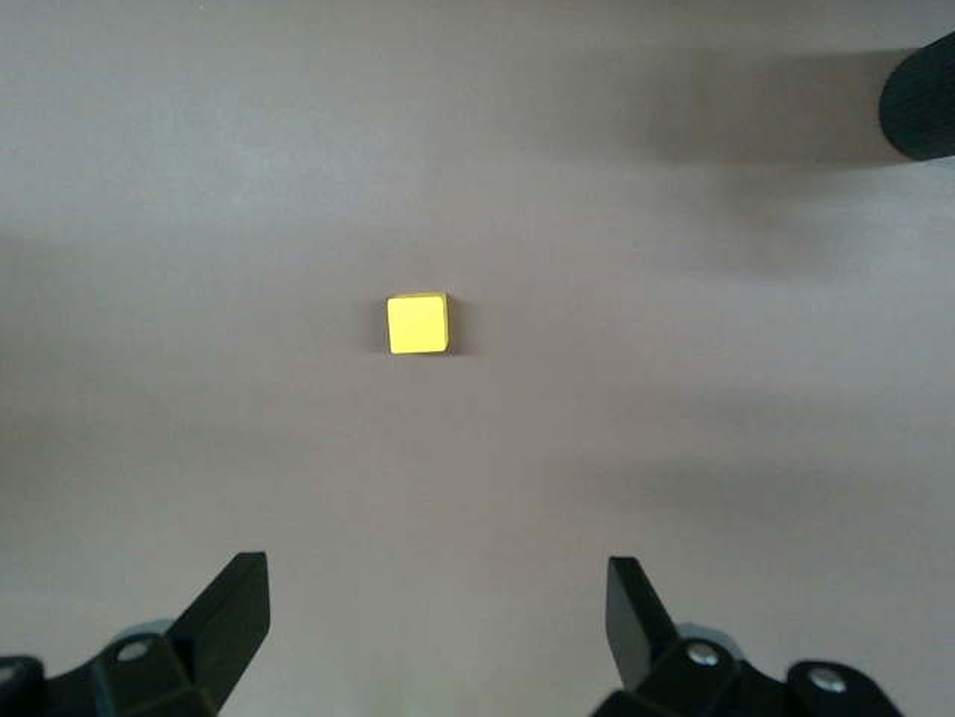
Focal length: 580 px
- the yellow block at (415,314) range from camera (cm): 51.5
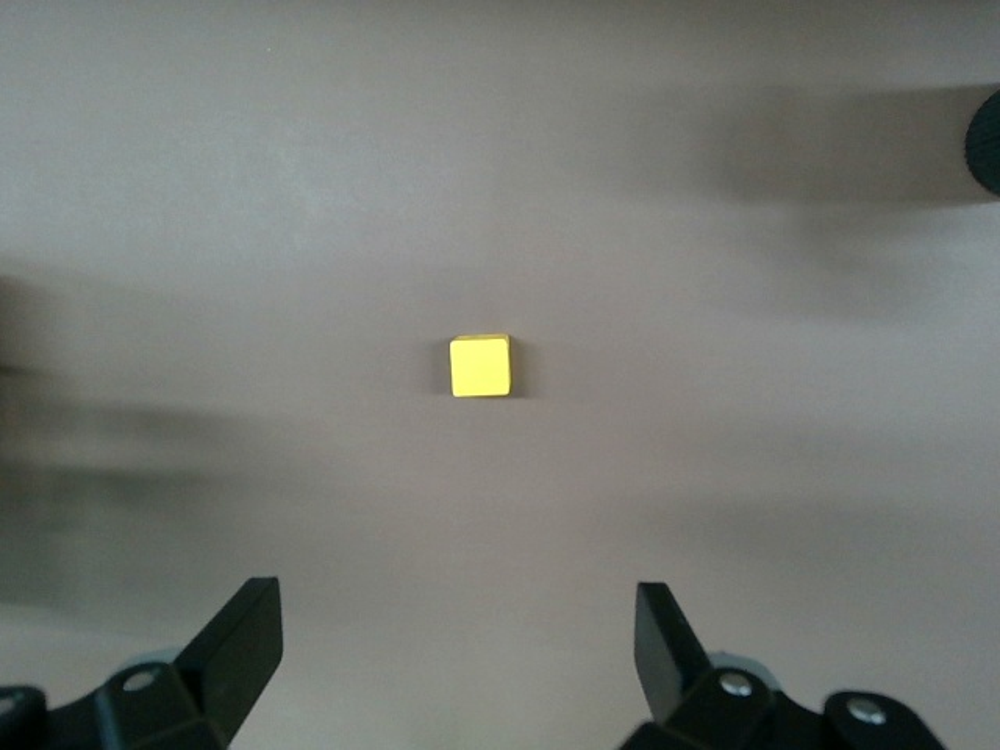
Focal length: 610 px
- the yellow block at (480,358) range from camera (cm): 52.7
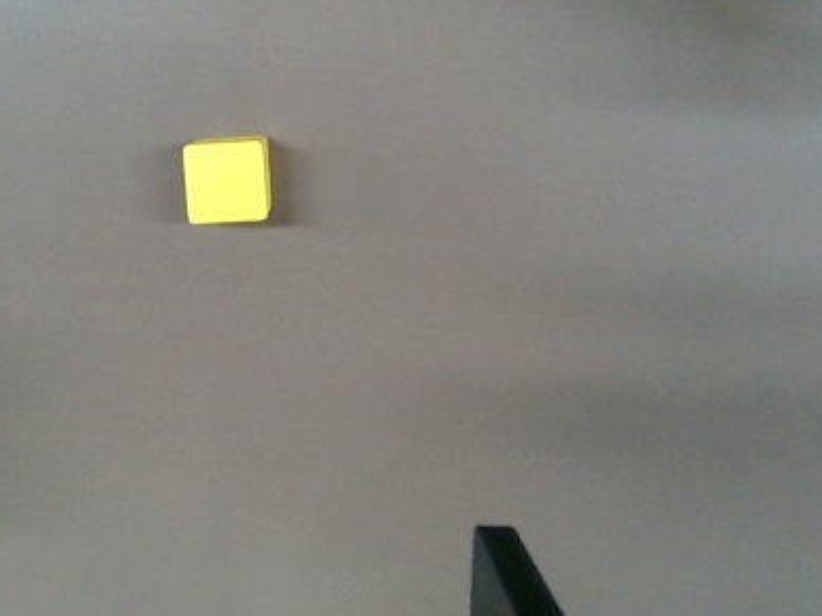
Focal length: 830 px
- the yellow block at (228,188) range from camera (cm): 51.1
